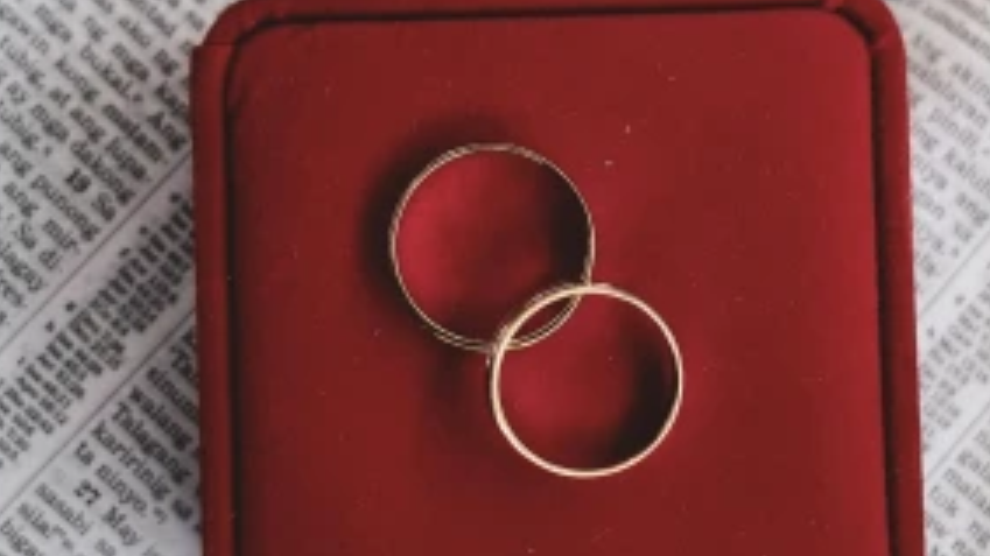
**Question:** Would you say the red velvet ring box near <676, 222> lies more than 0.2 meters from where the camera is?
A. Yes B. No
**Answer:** A

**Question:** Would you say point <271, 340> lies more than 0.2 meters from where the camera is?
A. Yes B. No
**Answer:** A

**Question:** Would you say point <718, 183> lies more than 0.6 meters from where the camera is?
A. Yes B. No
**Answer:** B

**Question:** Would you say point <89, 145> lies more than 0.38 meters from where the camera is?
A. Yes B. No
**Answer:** B

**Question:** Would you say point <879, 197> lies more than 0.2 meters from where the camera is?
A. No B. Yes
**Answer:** B

